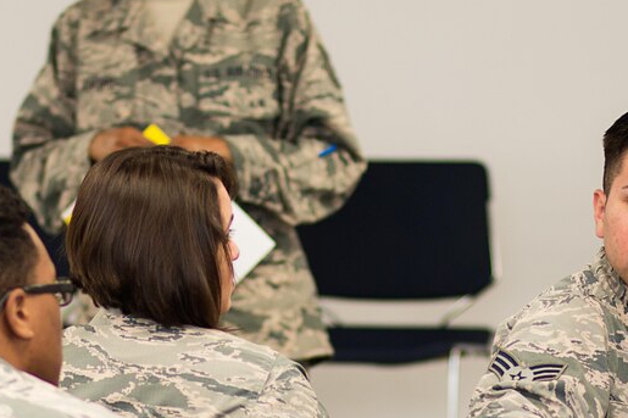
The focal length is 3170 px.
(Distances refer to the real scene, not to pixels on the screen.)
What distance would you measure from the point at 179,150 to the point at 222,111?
3.18 metres

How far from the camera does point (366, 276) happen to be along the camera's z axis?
10.0 metres

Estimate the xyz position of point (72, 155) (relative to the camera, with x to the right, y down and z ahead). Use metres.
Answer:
(-0.59, -0.13, 7.79)

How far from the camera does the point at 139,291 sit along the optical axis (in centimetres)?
445

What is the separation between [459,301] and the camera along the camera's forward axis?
1084 centimetres

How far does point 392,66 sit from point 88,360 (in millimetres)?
6246

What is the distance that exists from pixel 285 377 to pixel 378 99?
6.30m

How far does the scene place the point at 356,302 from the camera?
10839 mm

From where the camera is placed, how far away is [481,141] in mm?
10597

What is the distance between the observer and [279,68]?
7.94 meters

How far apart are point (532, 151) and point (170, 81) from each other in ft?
9.31

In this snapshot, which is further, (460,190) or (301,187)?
(460,190)

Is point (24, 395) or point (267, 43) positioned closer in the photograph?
point (24, 395)

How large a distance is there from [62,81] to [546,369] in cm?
395

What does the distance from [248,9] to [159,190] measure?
350cm

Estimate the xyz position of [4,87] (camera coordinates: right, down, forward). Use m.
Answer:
(-1.06, -0.42, 10.88)

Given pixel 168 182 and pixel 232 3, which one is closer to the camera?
pixel 168 182

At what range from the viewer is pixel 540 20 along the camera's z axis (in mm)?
10519

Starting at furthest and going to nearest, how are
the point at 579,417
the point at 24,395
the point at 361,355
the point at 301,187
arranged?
the point at 361,355
the point at 301,187
the point at 579,417
the point at 24,395

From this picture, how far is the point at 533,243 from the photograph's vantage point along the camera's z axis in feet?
34.9

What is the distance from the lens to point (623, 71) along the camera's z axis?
1047 cm

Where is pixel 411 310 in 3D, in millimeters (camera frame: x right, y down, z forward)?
(332, 344, 10774)

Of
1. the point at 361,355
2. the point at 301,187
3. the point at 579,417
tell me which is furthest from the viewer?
the point at 361,355
